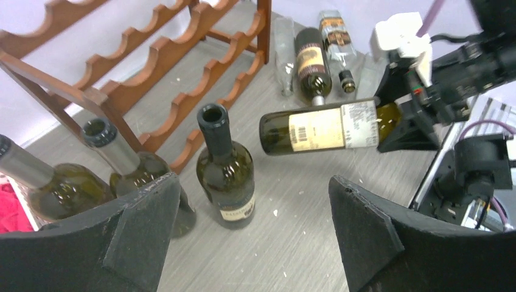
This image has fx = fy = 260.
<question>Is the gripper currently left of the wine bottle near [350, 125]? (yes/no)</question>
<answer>Yes</answer>
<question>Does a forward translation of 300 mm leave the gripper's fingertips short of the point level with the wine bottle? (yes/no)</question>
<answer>No</answer>
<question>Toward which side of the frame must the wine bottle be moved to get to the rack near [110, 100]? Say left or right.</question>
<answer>Left</answer>
